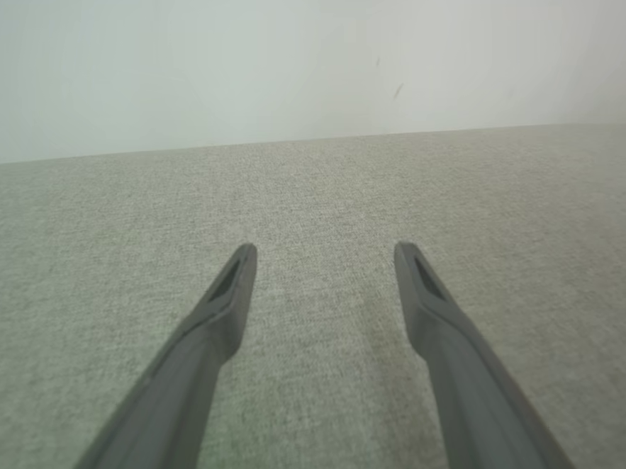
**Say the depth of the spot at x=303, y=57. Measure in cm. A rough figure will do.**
I'd say 41 cm.

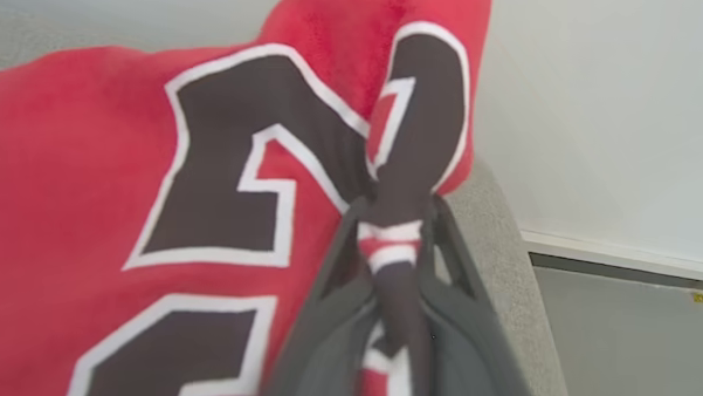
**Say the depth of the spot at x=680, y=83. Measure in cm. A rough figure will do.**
I'd say 44 cm.

